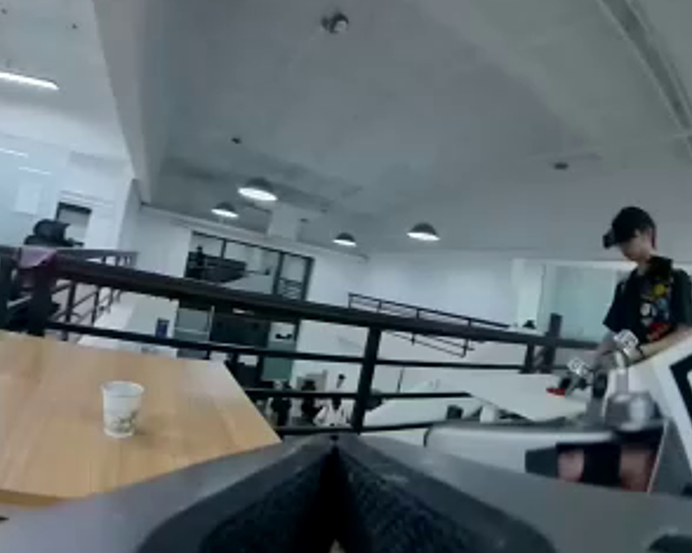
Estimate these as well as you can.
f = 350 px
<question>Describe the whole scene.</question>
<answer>A white paper cup stands on a light wooden table beside a dark metal railing, with the dark gripper jaws at the bottom of the view. On the right, a person in a dark patterned shirt with a headset on their head stands by some equipment. Behind the railing is a large white indoor space with hanging lamps and a high ceiling.</answer>
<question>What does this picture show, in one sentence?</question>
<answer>It shows a gripper's view of a paper cup on a wooden table in a bright indoor space with railings, with a person wearing a headset standing to the right.</answer>
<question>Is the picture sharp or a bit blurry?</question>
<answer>A bit blurry</answer>
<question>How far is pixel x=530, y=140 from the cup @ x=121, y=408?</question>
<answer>5.14 metres</answer>
